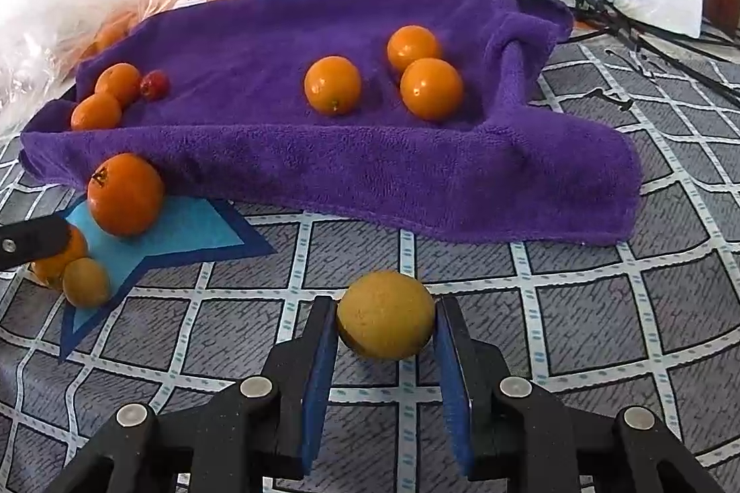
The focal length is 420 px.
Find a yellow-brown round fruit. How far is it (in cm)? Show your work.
Location: (386, 311)
Edges: (337, 315), (434, 315)
Span in pixels = 434 - 337 = 97 px
True span ~ 2.6 cm
Depth = focal length * true span / span in pixels = 420 * 2.6 / 97 = 11.3 cm
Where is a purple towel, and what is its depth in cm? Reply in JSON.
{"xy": [510, 169], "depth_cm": 14.2}
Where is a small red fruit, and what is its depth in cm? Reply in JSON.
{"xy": [155, 84], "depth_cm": 25.7}
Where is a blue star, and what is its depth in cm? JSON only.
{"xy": [193, 229], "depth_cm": 17.9}
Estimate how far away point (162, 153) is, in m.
0.17
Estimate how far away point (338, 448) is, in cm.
10.7
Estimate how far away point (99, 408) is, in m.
0.11
